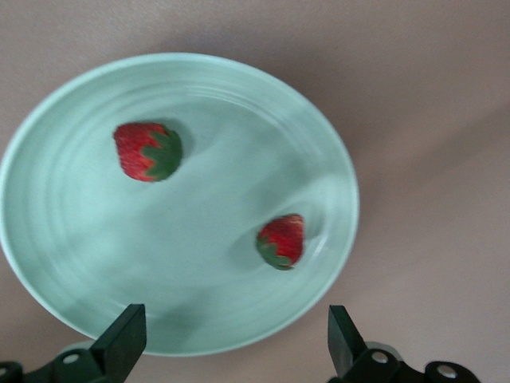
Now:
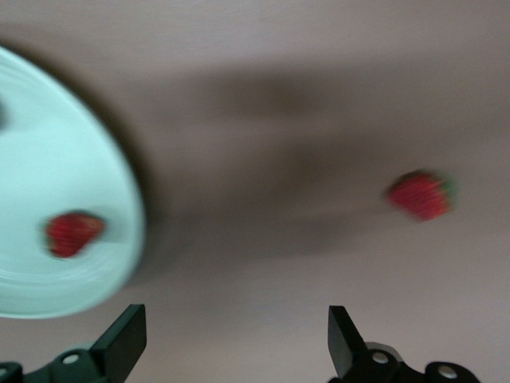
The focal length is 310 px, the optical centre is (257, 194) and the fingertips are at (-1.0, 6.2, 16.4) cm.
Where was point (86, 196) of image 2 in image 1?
[276, 201]
